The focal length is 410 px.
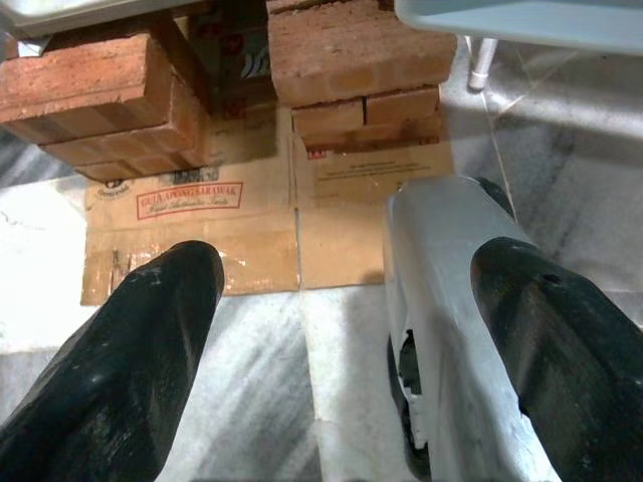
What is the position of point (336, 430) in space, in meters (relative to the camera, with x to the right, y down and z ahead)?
(0.017, 0.256, 0.552)

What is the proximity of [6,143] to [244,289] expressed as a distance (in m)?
0.555

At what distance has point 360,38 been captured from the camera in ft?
1.491

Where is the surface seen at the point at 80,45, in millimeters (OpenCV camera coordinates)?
(-307, -250, 512)

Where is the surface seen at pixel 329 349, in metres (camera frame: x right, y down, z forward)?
(0.008, 0.154, 0.581)

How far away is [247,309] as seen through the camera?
61.4cm

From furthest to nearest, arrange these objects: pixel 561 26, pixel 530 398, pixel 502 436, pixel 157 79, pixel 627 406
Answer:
pixel 157 79
pixel 561 26
pixel 502 436
pixel 530 398
pixel 627 406

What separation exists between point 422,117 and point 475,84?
0.486 ft

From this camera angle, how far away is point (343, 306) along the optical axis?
592mm

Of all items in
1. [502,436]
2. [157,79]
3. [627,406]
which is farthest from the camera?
[157,79]

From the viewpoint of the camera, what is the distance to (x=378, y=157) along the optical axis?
0.628m

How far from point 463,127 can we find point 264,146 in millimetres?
316

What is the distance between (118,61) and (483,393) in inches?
21.80

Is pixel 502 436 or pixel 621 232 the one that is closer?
pixel 502 436

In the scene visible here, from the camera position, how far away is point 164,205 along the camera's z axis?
669 mm

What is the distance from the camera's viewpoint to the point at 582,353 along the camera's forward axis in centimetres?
6.2

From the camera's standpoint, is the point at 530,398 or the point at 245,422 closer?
the point at 530,398

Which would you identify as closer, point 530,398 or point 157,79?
point 530,398

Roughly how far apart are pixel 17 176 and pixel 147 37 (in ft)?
1.405

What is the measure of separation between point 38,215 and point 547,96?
86.3cm

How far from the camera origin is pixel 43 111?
49.8cm

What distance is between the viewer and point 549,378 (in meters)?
0.070

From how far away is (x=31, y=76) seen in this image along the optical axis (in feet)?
1.683
